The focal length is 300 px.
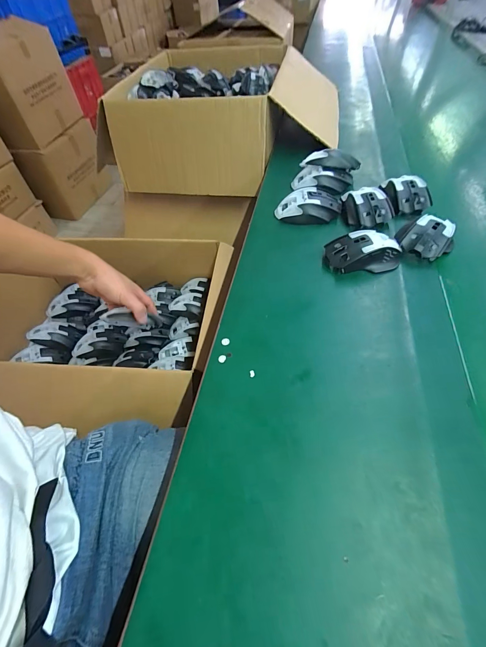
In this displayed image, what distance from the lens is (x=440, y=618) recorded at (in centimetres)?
21.9

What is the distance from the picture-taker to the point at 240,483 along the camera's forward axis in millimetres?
291

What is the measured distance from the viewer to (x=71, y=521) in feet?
1.014

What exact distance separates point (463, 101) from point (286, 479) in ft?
5.709

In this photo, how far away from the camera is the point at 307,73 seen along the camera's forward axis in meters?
0.859

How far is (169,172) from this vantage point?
28.45 inches

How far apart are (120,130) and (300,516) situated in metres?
0.828

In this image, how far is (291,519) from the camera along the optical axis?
10.58 inches

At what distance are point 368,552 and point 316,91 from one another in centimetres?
113.3

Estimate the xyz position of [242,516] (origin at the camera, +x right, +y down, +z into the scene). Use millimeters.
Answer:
(0, 179, 274)

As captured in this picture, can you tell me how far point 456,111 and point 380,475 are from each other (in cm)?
173.4

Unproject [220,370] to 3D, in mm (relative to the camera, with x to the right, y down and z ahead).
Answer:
(-29, 58, 369)

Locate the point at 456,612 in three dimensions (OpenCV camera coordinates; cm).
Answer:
(15.8, 21.4, 21.9)

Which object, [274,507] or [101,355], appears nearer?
[274,507]

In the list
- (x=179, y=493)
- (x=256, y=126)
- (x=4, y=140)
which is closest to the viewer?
(x=179, y=493)

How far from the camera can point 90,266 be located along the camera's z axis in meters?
0.514

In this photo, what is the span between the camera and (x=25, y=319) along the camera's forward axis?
33.81 inches

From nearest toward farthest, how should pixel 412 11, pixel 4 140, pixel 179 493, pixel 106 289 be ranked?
pixel 179 493, pixel 106 289, pixel 4 140, pixel 412 11

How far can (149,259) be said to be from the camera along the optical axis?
0.764 m

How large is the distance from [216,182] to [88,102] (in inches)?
81.40

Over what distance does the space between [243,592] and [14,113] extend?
6.558 feet

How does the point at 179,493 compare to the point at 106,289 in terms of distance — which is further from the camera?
the point at 106,289

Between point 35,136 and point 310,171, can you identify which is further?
point 35,136
